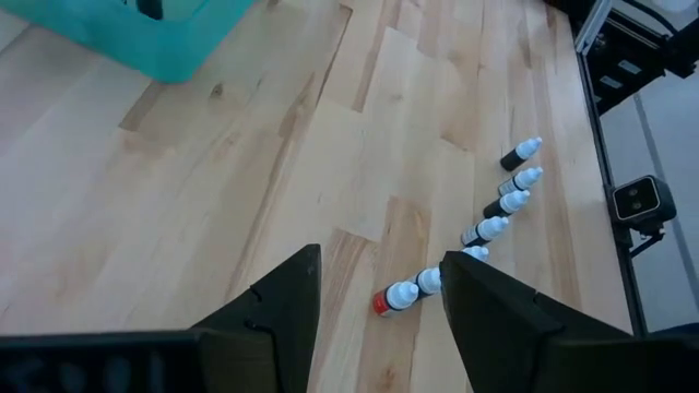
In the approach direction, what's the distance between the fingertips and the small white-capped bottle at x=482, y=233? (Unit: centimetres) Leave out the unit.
17.5
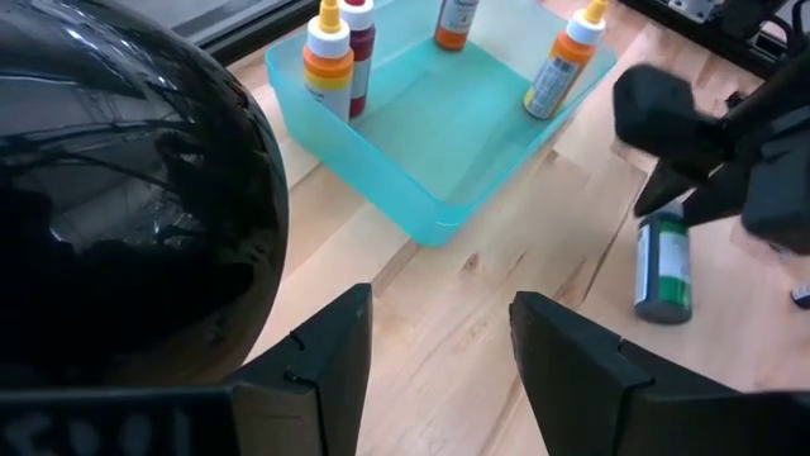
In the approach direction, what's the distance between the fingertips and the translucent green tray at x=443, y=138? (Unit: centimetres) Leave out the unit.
27.4
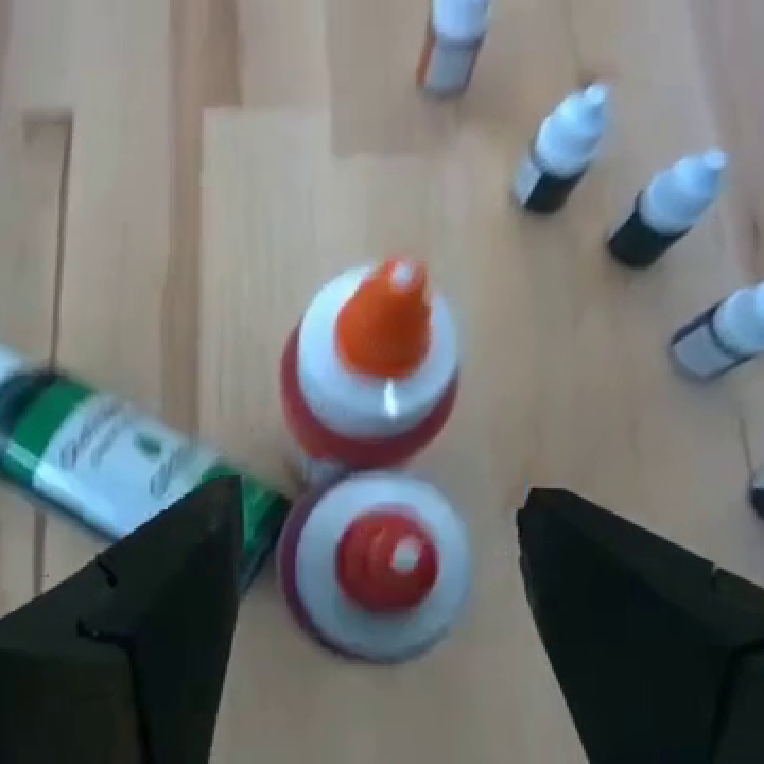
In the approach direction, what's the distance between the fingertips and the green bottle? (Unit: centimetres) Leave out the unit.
5.9
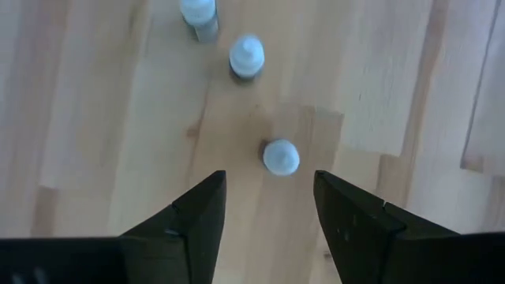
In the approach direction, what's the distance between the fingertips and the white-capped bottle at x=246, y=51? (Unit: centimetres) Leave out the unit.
2.9
